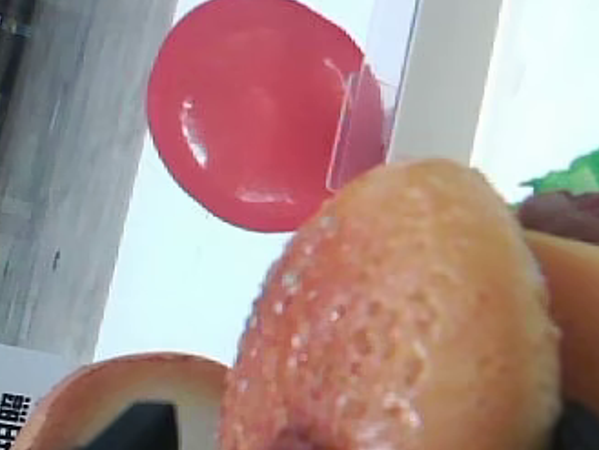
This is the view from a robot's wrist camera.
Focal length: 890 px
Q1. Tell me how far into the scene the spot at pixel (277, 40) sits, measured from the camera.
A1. 30.2 cm

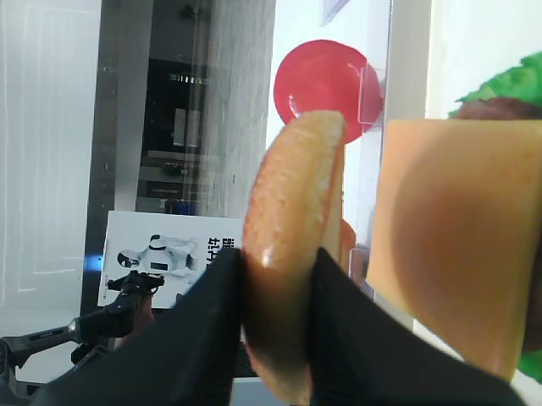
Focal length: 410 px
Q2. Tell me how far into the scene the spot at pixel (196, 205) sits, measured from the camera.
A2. 675.1 cm

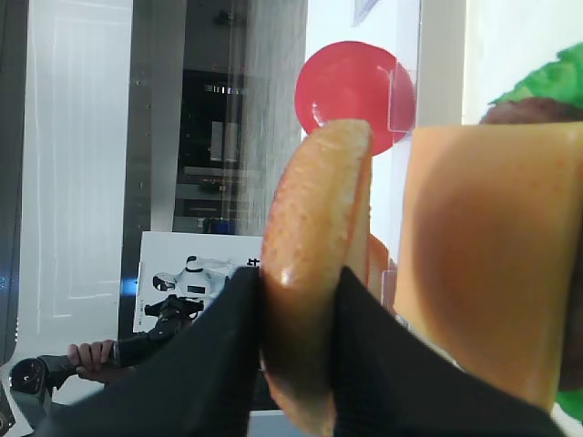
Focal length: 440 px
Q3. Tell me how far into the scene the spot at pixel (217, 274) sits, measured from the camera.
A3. 267.0 cm

